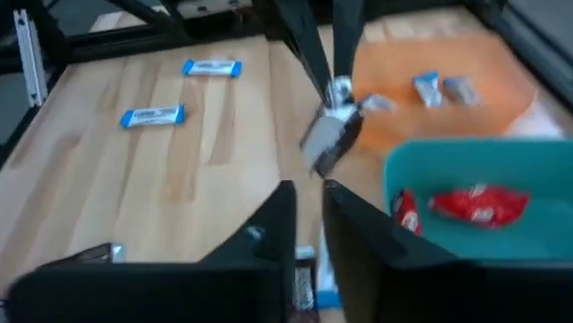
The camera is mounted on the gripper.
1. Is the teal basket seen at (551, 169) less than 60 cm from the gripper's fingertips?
Yes.
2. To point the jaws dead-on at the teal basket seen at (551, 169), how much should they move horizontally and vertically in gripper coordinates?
Right 22.5 cm; down 6.6 cm.
